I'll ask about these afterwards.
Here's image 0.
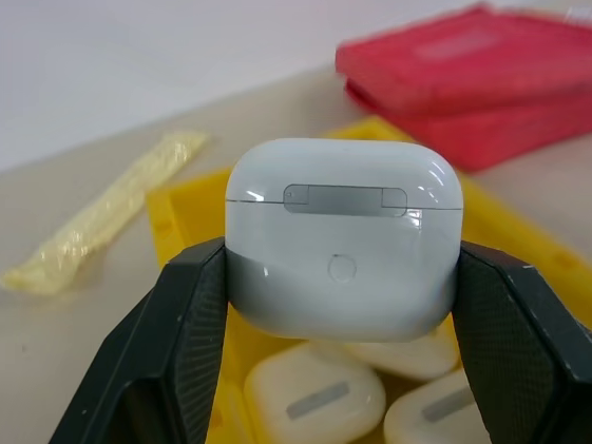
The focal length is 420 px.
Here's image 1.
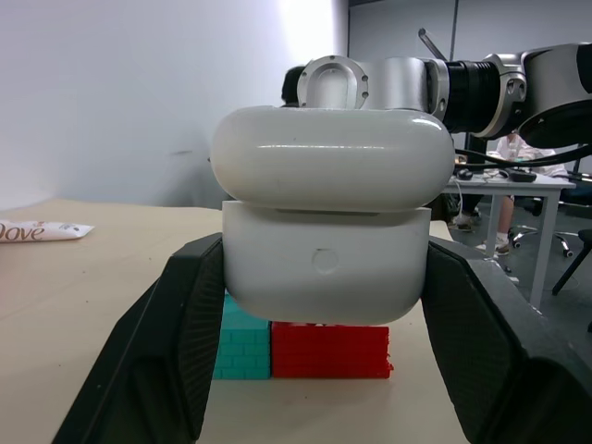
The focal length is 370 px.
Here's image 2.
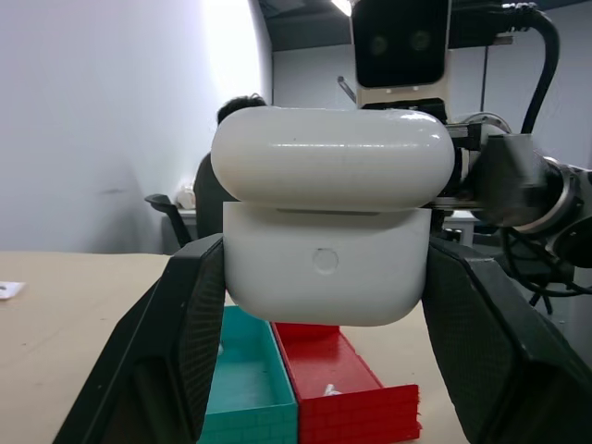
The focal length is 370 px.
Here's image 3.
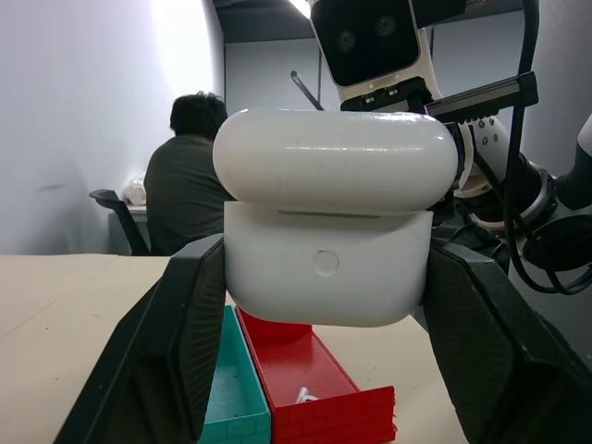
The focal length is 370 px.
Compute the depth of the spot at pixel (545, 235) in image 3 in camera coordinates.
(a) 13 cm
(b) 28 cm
(b)
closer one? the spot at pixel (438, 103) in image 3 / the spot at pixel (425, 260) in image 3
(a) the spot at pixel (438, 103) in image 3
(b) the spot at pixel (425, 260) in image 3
(b)
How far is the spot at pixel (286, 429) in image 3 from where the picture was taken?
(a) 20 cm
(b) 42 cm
(a)
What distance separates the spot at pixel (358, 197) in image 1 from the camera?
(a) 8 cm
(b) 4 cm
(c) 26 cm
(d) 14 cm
(a)
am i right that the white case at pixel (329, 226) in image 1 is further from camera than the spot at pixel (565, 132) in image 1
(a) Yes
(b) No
(b)
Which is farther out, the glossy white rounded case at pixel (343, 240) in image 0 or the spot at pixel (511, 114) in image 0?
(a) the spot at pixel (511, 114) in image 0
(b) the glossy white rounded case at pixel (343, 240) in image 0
(a)
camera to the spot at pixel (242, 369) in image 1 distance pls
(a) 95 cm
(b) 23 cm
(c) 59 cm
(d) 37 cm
(b)
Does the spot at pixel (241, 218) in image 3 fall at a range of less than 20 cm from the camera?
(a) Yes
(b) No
(a)
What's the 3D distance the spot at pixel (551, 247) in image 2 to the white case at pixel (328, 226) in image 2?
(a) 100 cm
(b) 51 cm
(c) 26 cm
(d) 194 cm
(c)
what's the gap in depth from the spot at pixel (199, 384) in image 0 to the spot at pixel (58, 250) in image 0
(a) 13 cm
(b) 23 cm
(b)
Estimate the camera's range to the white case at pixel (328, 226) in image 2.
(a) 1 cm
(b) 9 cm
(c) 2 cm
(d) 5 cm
(b)
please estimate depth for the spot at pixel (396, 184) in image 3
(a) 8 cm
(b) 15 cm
(a)
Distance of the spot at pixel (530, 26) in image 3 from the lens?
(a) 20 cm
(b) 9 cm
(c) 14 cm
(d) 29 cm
(c)
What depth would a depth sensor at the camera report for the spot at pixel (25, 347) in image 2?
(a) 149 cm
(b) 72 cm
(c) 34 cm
(c)
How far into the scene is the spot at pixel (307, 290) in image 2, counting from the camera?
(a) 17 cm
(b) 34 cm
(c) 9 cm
(c)
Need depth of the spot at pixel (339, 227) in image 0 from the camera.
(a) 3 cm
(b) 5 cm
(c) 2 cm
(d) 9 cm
(d)
